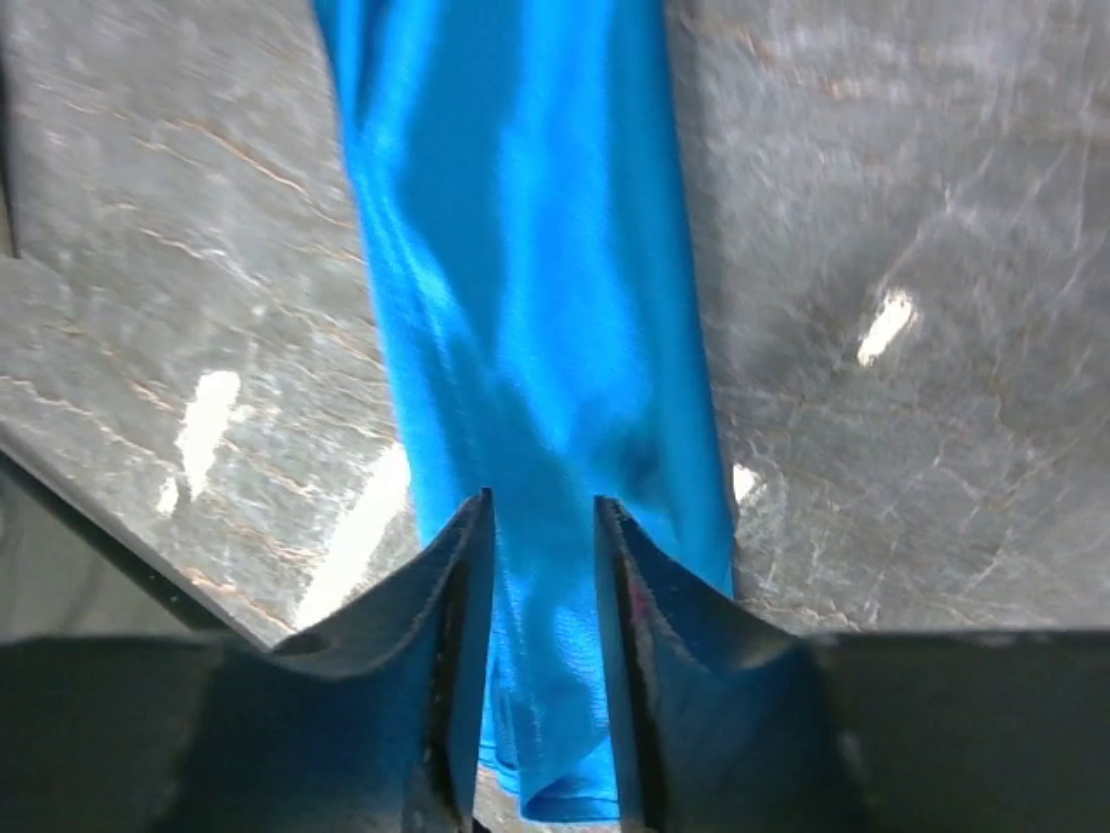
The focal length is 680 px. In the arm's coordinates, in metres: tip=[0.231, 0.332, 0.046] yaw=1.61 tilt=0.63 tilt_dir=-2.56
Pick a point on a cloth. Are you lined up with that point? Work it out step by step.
Cloth: pixel (510, 148)
Where the gripper would land, going straight down: (575, 472)
Error right in the image: about -0.016 m
Error up in the image: about 0.076 m
Image right, in the arm's axes = (cos(yaw), sin(yaw)) = (cos(1.61), sin(1.61)) = (-0.039, 0.999)
Image up, in the arm's axes = (-sin(yaw), cos(yaw)) = (-0.999, -0.039)
Move = error right * image right + error up * image up = -0.016 * (-0.039, 0.999) + 0.076 * (-0.999, -0.039) = (-0.075, -0.019) m
Goal = tip + move = (0.231, 0.332) + (-0.075, -0.019) = (0.156, 0.313) m
Length of the move = sqrt((-0.075)^2 + (-0.019)^2) = 0.077 m
Lined up (within 0.02 m)? 0.077 >= 0.02, so no
